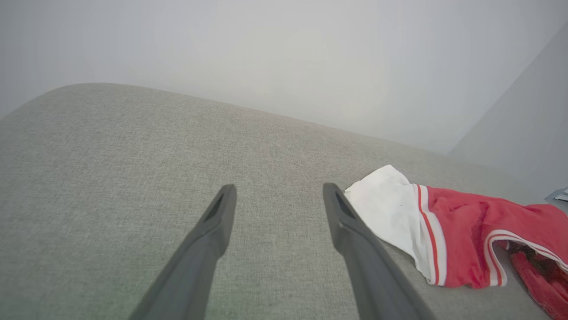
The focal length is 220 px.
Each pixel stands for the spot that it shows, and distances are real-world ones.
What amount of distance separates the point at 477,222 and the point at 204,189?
0.982 ft

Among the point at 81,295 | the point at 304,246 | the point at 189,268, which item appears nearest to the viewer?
the point at 189,268

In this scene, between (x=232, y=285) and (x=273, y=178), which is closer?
(x=232, y=285)

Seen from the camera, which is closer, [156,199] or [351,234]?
[351,234]

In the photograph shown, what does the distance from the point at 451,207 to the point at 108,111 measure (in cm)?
43.0

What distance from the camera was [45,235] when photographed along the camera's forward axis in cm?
14.1

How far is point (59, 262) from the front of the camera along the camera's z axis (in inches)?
5.21

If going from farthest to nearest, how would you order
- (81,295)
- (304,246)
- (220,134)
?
(220,134)
(304,246)
(81,295)

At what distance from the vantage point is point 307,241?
185mm

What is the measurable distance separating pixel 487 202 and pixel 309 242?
0.25 m

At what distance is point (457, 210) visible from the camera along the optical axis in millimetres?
238

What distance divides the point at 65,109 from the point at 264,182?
24.6 cm

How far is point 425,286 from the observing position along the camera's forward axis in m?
0.18

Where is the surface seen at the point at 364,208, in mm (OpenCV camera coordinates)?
(85, 57, 223)

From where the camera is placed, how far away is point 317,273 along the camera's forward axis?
16.8cm

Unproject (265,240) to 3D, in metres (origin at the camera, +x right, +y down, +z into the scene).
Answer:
(-0.014, 0.071, 0.176)

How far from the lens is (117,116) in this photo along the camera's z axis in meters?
0.25

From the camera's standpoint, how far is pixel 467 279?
7.67 inches

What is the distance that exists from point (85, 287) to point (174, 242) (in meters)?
0.06

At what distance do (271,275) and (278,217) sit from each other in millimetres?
49

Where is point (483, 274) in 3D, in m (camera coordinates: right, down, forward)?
(0.199, 0.119, 0.203)

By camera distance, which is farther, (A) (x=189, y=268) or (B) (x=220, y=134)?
(B) (x=220, y=134)

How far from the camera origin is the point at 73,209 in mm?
159
